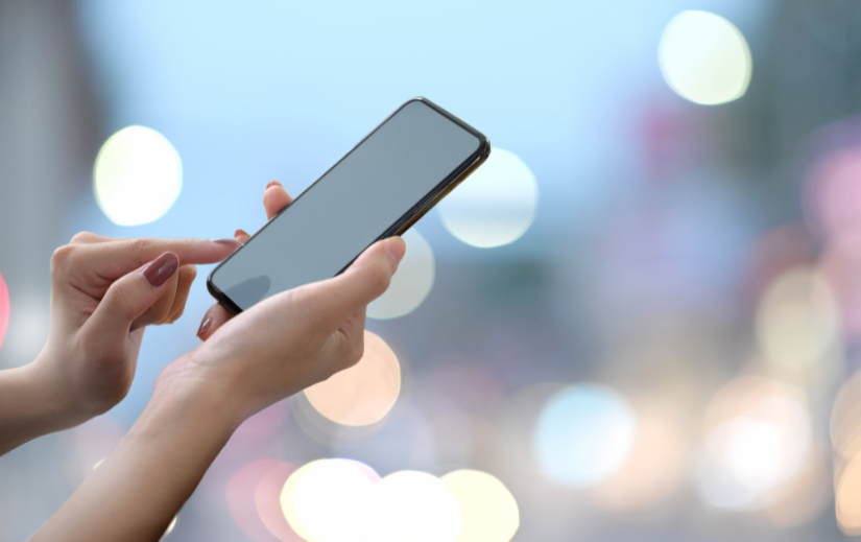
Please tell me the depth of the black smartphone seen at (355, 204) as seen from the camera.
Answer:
27.4 cm
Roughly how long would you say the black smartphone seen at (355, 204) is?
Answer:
14.0 cm
